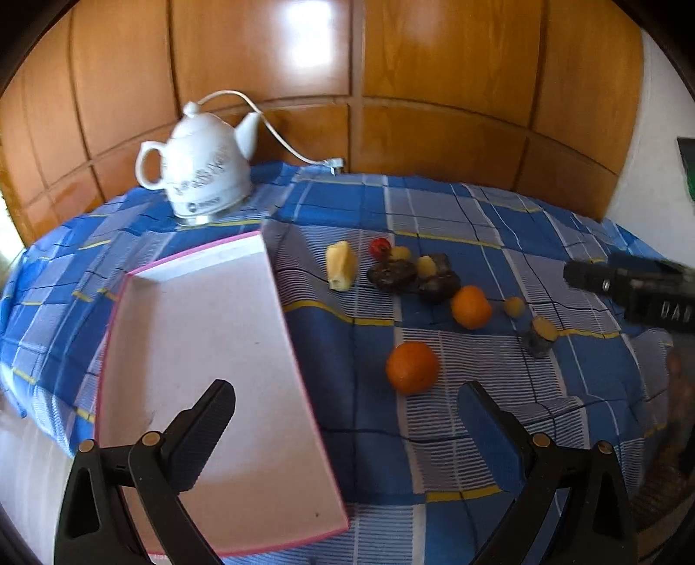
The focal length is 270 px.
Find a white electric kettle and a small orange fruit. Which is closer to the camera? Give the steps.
White electric kettle: pixel (206, 173), depth ≈ 31.8 cm
Small orange fruit: pixel (413, 363), depth ≈ 17.9 cm
Depths: 17.9 < 31.8
Answer: small orange fruit
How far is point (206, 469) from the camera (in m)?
0.146
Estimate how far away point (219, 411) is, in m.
0.087
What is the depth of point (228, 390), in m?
0.096
